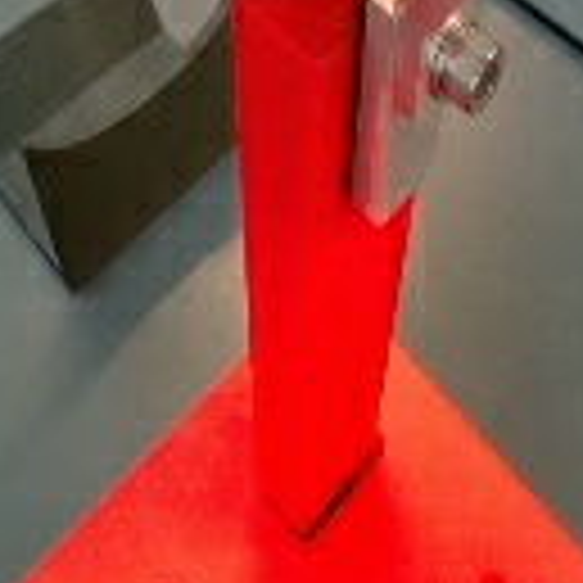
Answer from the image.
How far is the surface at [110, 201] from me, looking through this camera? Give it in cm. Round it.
32 cm
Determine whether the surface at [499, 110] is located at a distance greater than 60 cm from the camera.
no
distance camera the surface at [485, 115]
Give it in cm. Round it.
39 cm
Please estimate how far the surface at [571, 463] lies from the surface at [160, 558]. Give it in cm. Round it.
17 cm
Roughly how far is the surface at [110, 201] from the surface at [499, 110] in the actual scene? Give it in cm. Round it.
21 cm
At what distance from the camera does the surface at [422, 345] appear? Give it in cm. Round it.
32 cm
